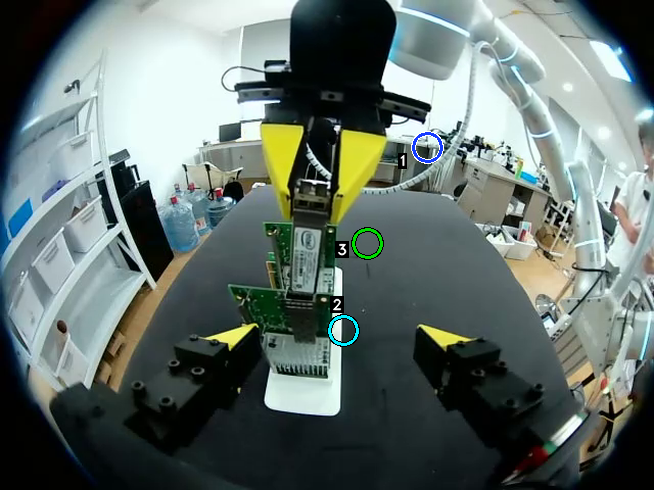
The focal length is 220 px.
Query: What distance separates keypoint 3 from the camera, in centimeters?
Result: Approximately 42.8 centimeters.
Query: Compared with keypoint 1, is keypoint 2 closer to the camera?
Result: Yes.
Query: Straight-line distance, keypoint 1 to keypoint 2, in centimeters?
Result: Approximately 261.0 centimeters.
